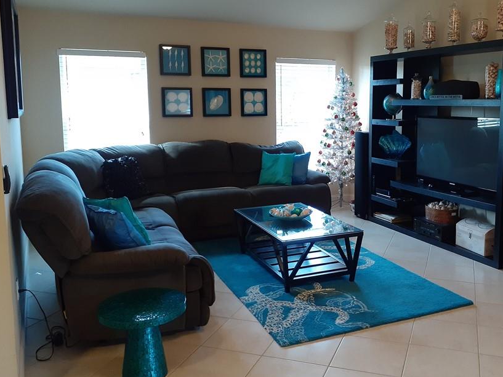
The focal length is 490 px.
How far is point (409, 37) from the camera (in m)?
5.572
